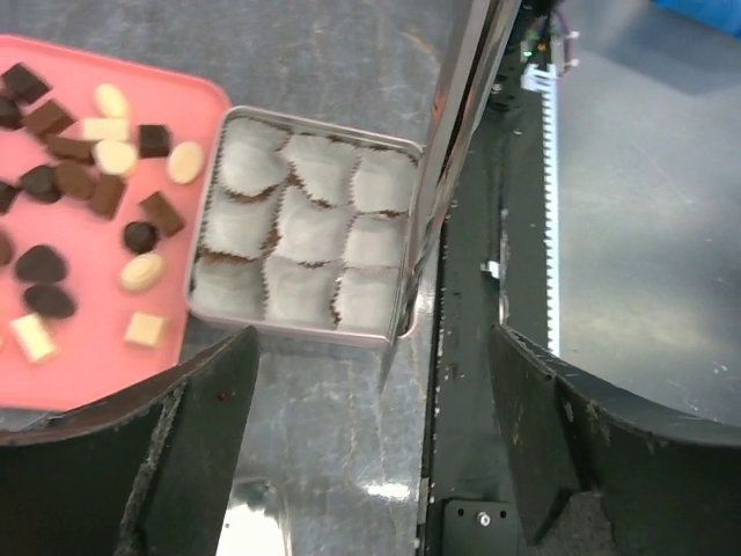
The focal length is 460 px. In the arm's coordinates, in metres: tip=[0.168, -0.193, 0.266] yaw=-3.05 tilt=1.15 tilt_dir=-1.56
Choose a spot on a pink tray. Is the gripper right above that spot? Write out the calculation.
Pink tray: at (94, 365)
Where the gripper would land: (319, 377)
Error right in the image ~ -0.179 m
Error up in the image ~ 0.006 m
Image right, in the arm's axes = (cos(yaw), sin(yaw)) = (cos(-3.05), sin(-3.05)) = (-0.996, -0.091)
Image up, in the arm's axes = (-sin(yaw), cos(yaw)) = (0.091, -0.996)
Move = error right * image right + error up * image up = -0.179 * (-0.996, -0.091) + 0.006 * (0.091, -0.996) = (0.179, 0.010) m
Goal = tip + move = (0.168, -0.193) + (0.179, 0.010) = (0.347, -0.183) m
Distance to move = sqrt(0.179**2 + 0.010**2) = 0.179 m
Lined up (within 0.02 m)? 0.179 >= 0.02, so no
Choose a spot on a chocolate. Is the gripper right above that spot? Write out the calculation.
Chocolate: at (158, 209)
Where the gripper would land: (319, 377)
Error right in the image ~ -0.142 m
Error up in the image ~ 0.136 m
Image right, in the arm's axes = (cos(yaw), sin(yaw)) = (cos(-3.05), sin(-3.05)) = (-0.996, -0.091)
Image up, in the arm's axes = (-sin(yaw), cos(yaw)) = (0.091, -0.996)
Move = error right * image right + error up * image up = -0.142 * (-0.996, -0.091) + 0.136 * (0.091, -0.996) = (0.154, -0.123) m
Goal = tip + move = (0.168, -0.193) + (0.154, -0.123) = (0.322, -0.316) m
Distance to move = sqrt(0.154**2 + (-0.123)**2) = 0.197 m
Lined up (within 0.02 m)? 0.197 >= 0.02, so no
